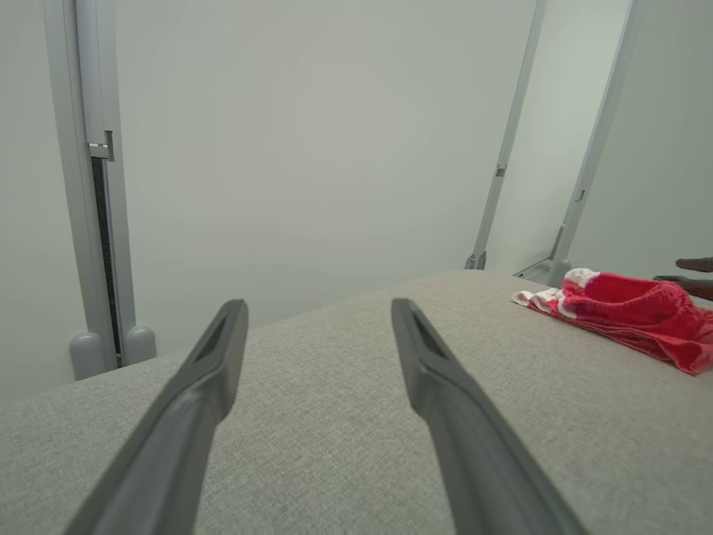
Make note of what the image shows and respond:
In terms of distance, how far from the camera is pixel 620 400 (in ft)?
0.878

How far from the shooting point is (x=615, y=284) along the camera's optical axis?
0.376m

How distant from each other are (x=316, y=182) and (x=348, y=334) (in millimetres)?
397

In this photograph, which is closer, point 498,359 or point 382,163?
point 498,359

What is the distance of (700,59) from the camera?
2.903 ft

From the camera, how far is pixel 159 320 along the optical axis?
517 millimetres

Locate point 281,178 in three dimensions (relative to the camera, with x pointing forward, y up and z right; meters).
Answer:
(0.597, 0.146, -0.123)

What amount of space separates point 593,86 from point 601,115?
0.235 meters

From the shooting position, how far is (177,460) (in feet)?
0.190

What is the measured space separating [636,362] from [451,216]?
738 millimetres

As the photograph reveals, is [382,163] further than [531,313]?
Yes

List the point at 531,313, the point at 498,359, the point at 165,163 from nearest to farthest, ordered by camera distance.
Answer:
the point at 498,359 → the point at 531,313 → the point at 165,163

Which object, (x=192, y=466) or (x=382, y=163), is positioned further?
(x=382, y=163)

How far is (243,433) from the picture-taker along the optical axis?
19.0 cm

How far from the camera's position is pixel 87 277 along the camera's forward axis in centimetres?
44.2

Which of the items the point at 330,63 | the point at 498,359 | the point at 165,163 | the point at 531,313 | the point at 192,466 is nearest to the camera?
the point at 192,466

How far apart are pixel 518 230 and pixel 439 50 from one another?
811mm

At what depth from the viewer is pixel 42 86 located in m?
0.356

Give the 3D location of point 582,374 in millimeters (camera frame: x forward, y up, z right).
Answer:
(295, -85, 178)

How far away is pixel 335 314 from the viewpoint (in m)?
0.371

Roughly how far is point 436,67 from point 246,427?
812 mm

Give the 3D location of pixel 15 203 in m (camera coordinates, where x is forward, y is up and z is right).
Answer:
(0.366, 0.071, -0.375)

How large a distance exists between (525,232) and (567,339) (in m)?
1.198
